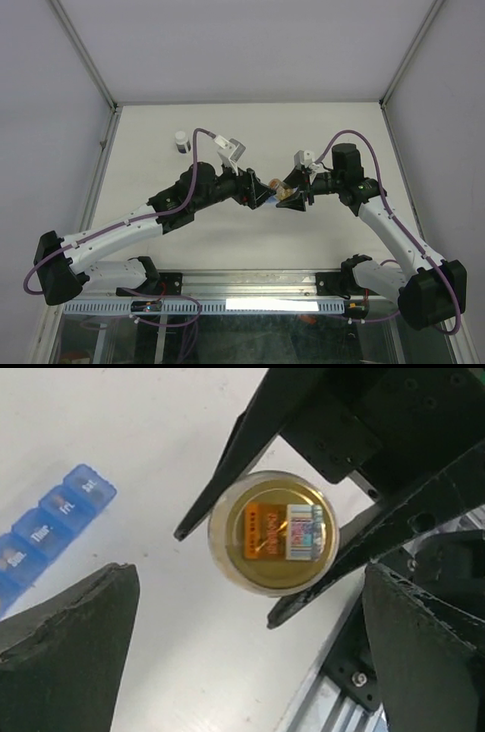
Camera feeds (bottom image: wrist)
[request] Question for the scene: gripper goes 0.24 m ahead in its facing direction — is the blue pill-organiser strip at pixel (20, 550) still beyond it? True or false?
[reply] false
[request] Identify whether the blue pill-organiser strip at pixel (20, 550) is left or right of the gripper in the image.
[reply] left
